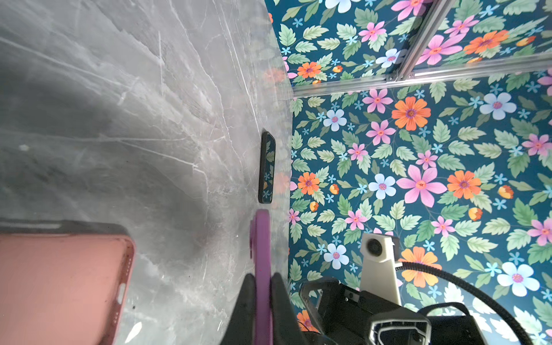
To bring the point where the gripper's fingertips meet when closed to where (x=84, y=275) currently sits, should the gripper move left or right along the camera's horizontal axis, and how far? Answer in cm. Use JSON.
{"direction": "left", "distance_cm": 10.8}

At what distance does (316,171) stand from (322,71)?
352 mm

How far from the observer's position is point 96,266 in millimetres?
122

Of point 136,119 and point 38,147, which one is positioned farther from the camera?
point 136,119

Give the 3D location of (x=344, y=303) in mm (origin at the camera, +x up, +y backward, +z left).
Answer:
(-169, -269, -112)

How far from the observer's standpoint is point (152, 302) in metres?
0.16

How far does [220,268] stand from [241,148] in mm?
176

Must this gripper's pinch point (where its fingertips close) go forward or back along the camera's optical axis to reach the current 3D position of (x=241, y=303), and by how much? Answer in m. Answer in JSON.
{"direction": "back", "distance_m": 0.025}

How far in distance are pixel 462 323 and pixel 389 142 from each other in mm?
589

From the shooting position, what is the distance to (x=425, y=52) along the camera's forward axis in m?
0.59

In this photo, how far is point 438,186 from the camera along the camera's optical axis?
0.64 meters

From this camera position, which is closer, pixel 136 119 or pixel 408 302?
pixel 136 119

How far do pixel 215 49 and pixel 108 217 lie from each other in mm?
220

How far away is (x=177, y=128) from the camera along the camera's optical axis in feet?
0.62

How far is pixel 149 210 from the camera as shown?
0.16 metres

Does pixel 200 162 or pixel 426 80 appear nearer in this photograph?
pixel 200 162

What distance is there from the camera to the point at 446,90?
668 mm

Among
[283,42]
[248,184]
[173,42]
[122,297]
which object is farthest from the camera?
[283,42]

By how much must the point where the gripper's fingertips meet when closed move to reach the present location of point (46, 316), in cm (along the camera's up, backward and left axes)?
(-1.8, -0.6, 11.3)

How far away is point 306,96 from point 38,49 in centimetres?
81.3

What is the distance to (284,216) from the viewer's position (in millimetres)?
636

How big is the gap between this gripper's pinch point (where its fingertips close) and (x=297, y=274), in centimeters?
75.4

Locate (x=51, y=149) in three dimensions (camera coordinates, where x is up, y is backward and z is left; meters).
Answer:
(0.013, -0.102, 0.114)

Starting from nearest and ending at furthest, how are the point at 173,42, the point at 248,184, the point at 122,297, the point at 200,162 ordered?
the point at 122,297
the point at 173,42
the point at 200,162
the point at 248,184

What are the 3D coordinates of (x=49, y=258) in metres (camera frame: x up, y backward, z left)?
(-0.041, -0.101, 0.114)

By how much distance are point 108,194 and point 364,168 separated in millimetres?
764

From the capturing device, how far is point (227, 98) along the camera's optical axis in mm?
280
